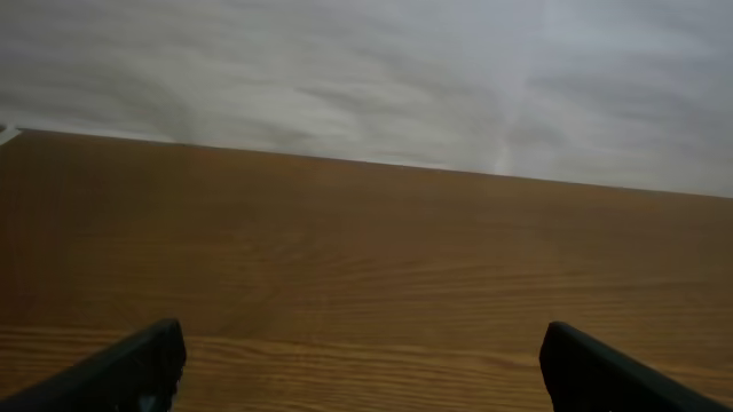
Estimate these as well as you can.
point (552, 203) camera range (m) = 0.583
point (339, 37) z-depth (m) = 0.549
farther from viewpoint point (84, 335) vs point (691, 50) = point (691, 50)
